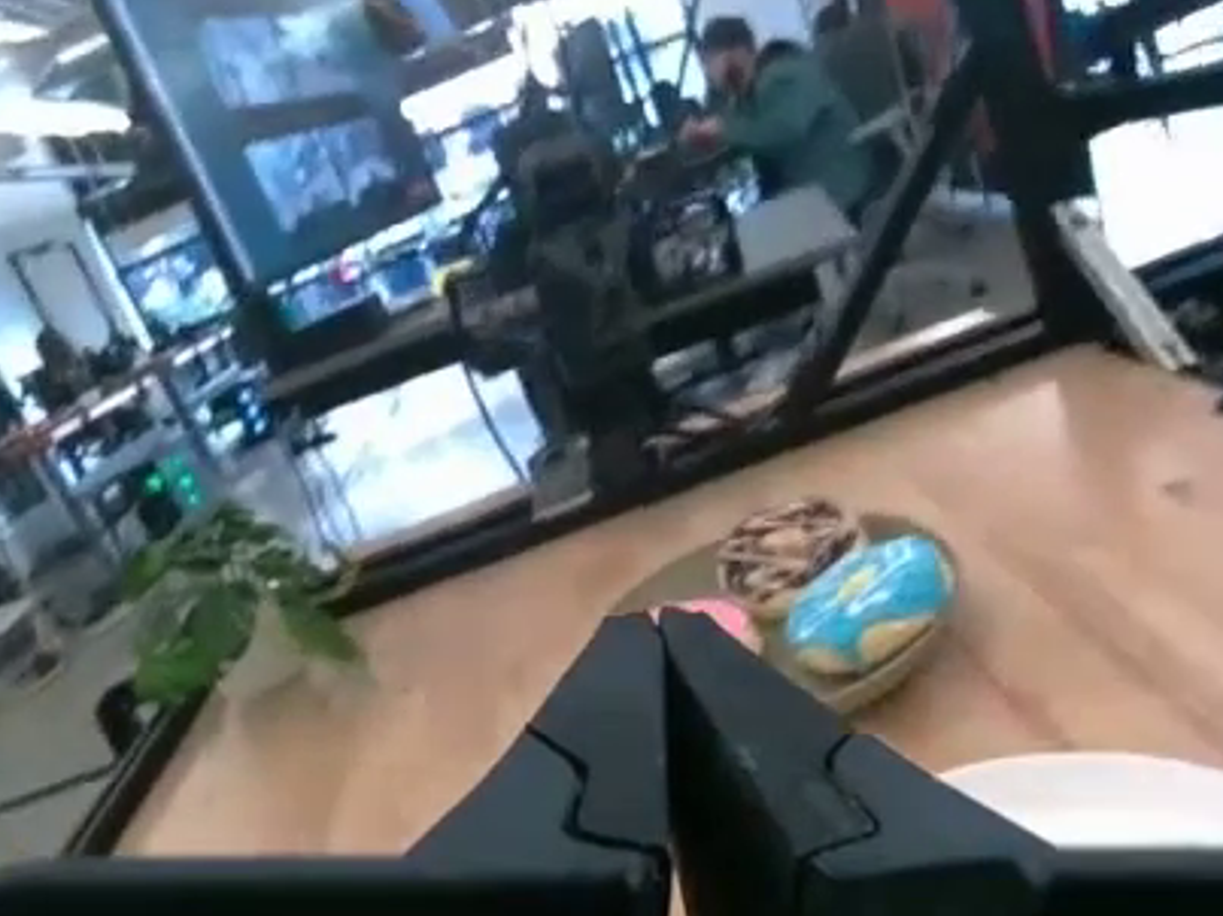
Relative to where the white plate @ <1103, 802> is, is the tiny brown donut @ <784, 544> farther from the lens or closer to it? Answer: farther
Tell me whether the tiny blue donut @ <866, 608> is left or right of the white plate @ <1103, 802> in the image. Answer: left
To get to the white plate @ <1103, 802> in this view, which way must the tiny brown donut @ <784, 544> slide, left or right? Answer: right
Which direction in the image, down or up, should the tiny brown donut @ <784, 544> be moved toward the white plate @ <1103, 802>? Answer: down
If the robot picked up the white plate @ <1103, 802>, which way would it have to carry it in the image to reach the tiny blue donut @ <866, 608>, down or up? Answer: up
